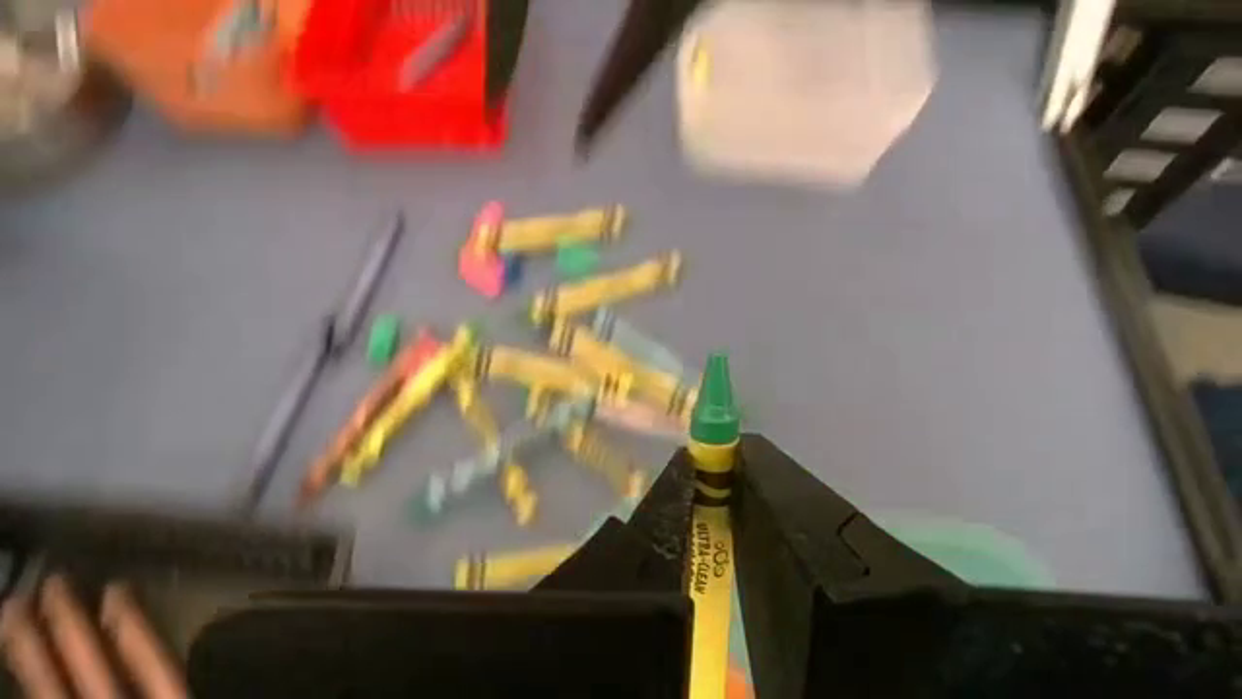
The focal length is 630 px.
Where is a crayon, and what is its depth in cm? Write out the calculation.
Location: (610, 288)
Opposite edges: (530, 312), (680, 265)
Apparent size = sqrt((680 - 530)^2 + (312 - 265)^2) = 157 px
True size ≈ 8.0 cm
Depth = focal length * true size / apparent size = 630 * 8.0 / 157 = 32.1 cm
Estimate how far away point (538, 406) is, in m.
0.283
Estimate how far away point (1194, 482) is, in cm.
27.8
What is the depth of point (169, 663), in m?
0.225
